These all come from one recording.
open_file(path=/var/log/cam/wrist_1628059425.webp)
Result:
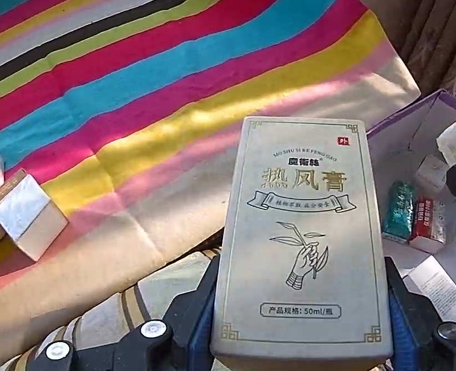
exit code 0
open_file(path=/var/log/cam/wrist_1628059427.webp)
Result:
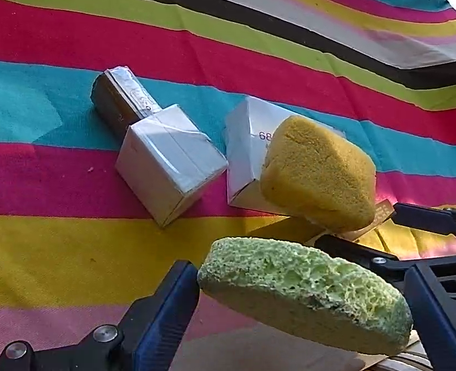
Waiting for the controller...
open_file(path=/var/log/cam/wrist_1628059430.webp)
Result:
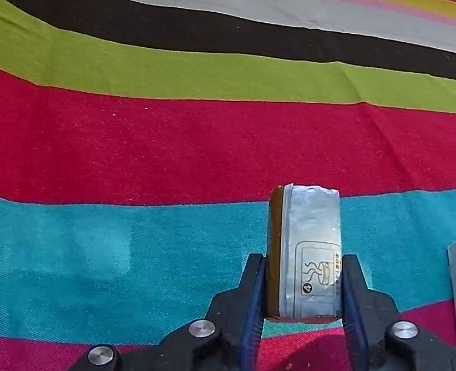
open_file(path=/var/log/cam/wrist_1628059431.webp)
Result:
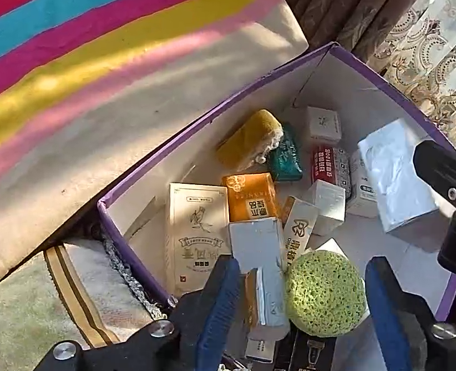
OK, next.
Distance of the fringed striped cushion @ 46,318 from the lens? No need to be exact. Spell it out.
fourteen centimetres
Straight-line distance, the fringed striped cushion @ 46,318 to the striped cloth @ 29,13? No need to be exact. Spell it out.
twenty-eight centimetres
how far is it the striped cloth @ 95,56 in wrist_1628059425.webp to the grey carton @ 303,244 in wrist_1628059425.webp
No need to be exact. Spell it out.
thirty-eight centimetres
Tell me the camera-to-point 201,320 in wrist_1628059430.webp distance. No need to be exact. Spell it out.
eight centimetres
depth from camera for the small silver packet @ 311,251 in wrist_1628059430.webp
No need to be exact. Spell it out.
ten centimetres
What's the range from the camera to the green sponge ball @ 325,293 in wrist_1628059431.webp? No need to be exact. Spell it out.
twenty-seven centimetres
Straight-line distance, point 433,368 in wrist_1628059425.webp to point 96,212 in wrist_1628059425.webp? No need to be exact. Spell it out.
twenty-five centimetres
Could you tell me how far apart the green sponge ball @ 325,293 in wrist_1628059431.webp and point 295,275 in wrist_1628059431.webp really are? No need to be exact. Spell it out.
three centimetres
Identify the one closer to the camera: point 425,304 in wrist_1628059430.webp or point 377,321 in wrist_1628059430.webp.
point 377,321 in wrist_1628059430.webp
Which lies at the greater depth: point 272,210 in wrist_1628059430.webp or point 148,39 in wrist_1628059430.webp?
point 148,39 in wrist_1628059430.webp
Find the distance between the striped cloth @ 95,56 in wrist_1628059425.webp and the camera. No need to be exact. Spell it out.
thirty-eight centimetres
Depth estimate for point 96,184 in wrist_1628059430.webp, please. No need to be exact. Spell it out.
sixteen centimetres
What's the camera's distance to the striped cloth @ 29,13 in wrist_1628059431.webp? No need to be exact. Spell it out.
twenty-seven centimetres
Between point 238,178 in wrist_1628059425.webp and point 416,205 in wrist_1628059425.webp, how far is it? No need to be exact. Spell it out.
thirty-two centimetres
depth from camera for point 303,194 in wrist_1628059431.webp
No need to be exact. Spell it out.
thirty-six centimetres
